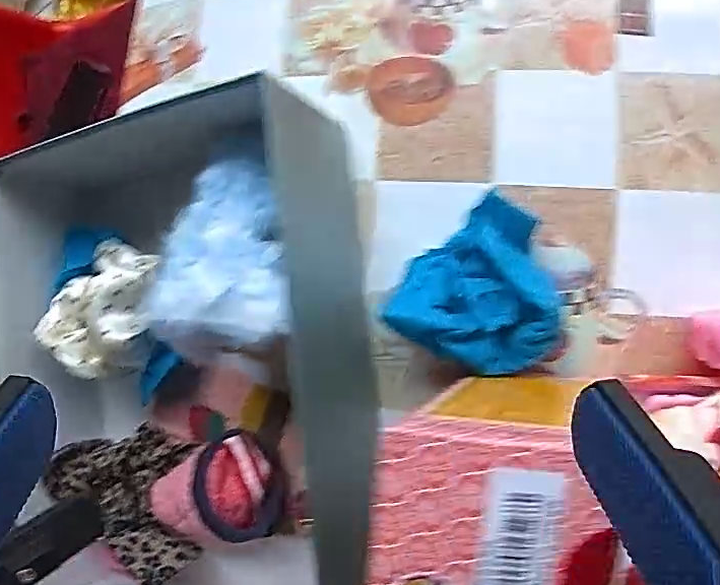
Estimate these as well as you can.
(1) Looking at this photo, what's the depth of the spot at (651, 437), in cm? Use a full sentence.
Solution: From the viewpoint of this photo, the spot at (651, 437) is 9.5 cm away.
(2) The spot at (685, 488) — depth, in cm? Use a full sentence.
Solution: The camera sees the spot at (685, 488) at a depth of 8.3 cm.
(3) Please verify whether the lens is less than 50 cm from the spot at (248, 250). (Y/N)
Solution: Y
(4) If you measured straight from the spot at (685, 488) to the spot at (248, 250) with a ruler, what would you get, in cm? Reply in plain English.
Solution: Straight-line distance, the spot at (685, 488) to the spot at (248, 250): 22.3 cm.
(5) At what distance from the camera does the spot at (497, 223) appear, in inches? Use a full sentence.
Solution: The spot at (497, 223) sits 11.3 in from the camera.
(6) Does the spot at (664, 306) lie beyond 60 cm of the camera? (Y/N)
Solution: N
